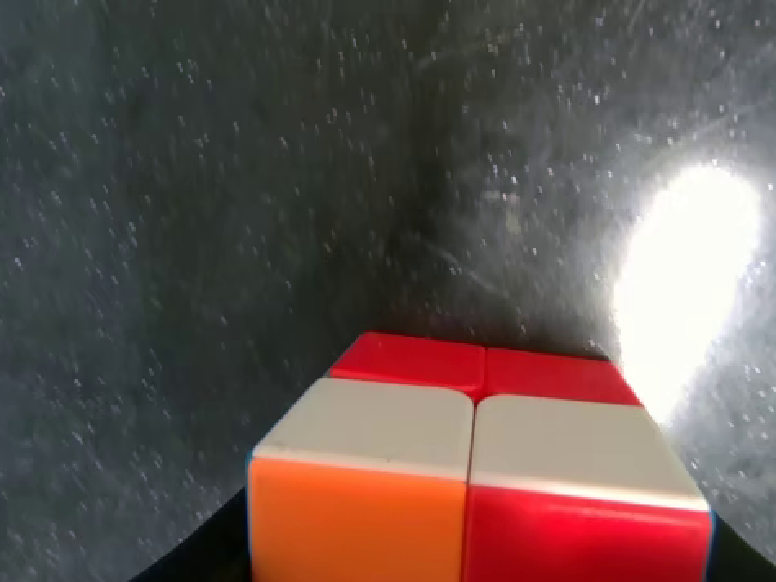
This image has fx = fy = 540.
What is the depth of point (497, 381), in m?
0.09
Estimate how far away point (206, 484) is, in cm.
12.3
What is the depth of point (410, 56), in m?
0.10
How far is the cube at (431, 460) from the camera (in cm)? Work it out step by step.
Physical span ≈ 5.4 cm
Edge pixels: (250, 460), (678, 460)
Span in pixels = 678 − 250 = 428 px
Depth = focal length × physical span ÷ span in pixels = 540 × 5.4 ÷ 428 = 6.8 cm
